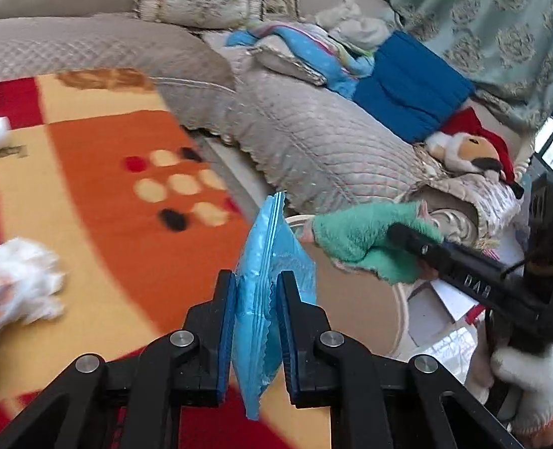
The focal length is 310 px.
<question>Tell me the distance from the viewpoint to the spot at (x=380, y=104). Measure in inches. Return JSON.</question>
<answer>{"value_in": 42.8}</answer>
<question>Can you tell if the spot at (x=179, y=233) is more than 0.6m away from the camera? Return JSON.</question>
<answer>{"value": false}</answer>
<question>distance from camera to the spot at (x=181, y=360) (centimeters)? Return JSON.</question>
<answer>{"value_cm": 7.2}</answer>
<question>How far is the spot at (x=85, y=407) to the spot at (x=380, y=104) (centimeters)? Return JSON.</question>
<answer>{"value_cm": 123.5}</answer>
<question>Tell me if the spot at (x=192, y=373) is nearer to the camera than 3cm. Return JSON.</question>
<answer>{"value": false}</answer>
